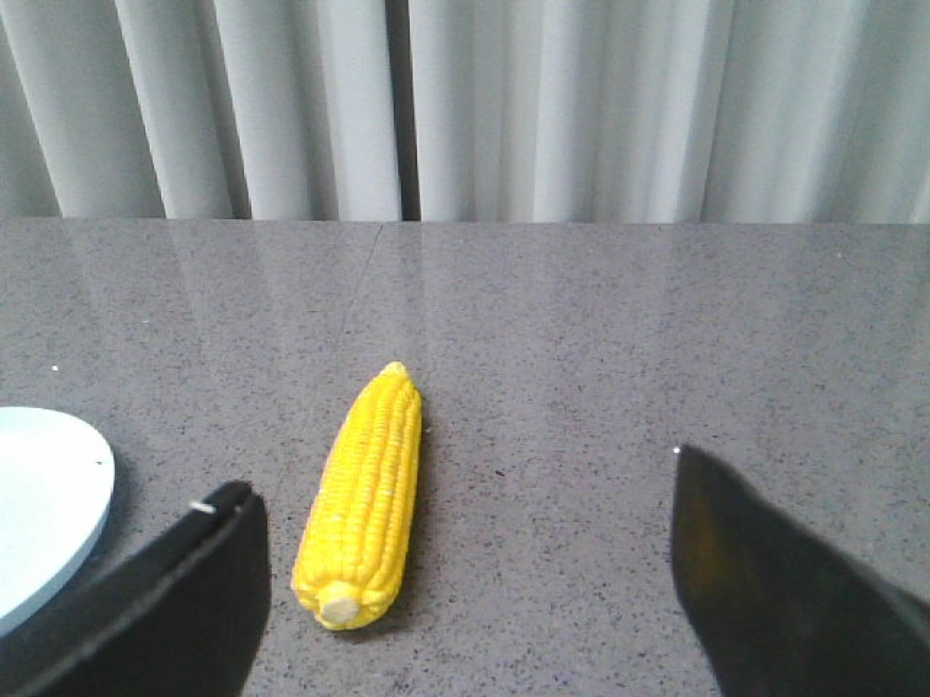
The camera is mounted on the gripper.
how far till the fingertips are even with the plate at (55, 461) Around 10.4in.
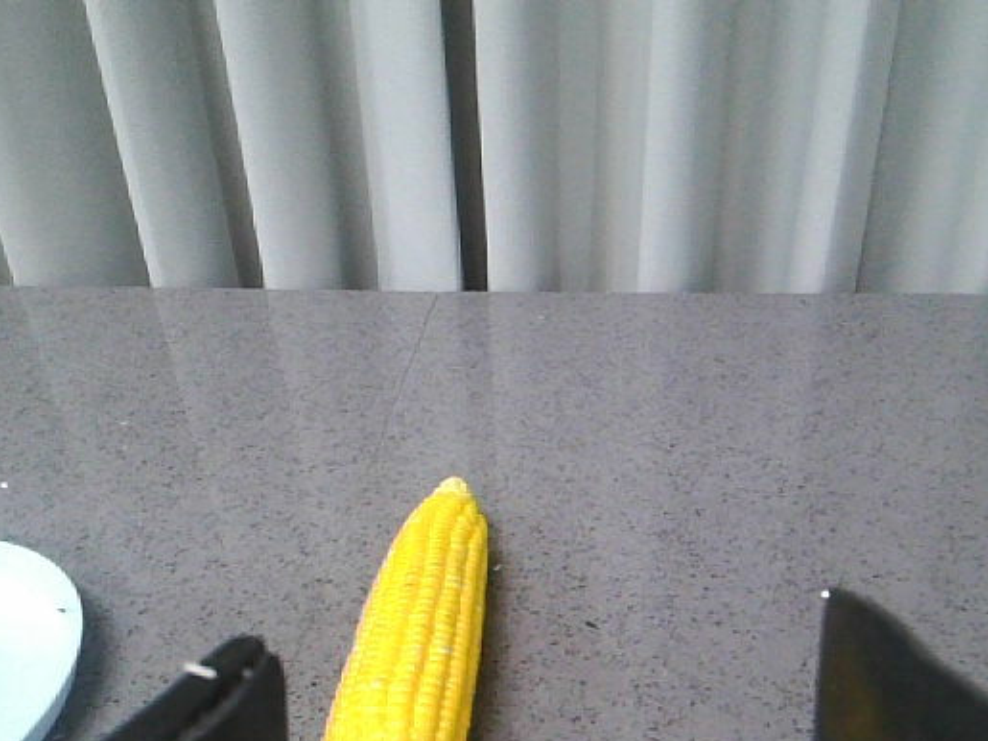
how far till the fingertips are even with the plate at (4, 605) Around 10.5in.
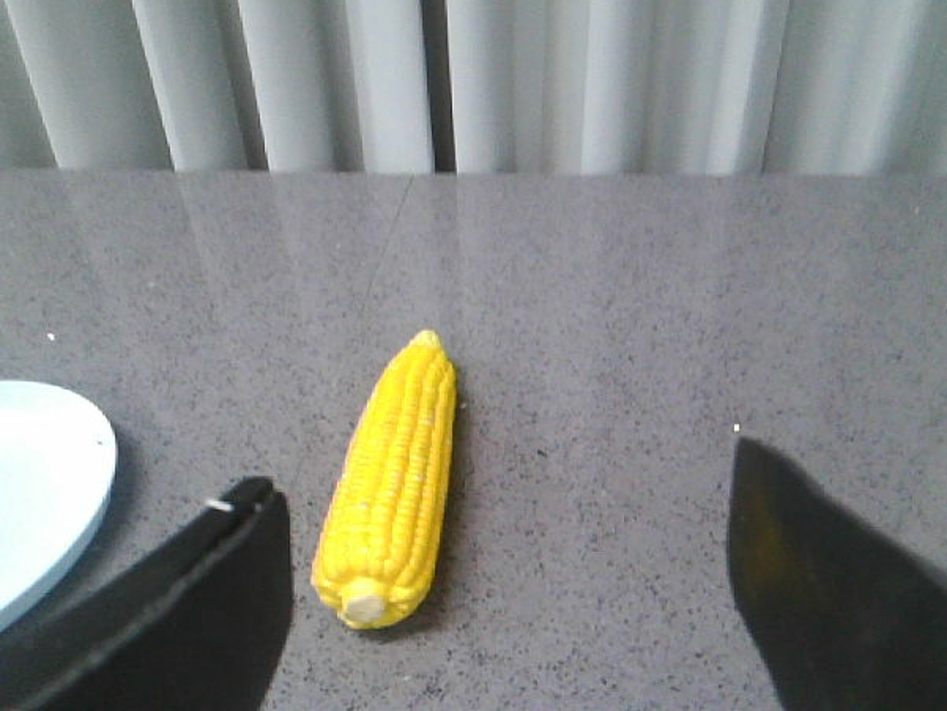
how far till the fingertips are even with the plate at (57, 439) Around 10.3in.
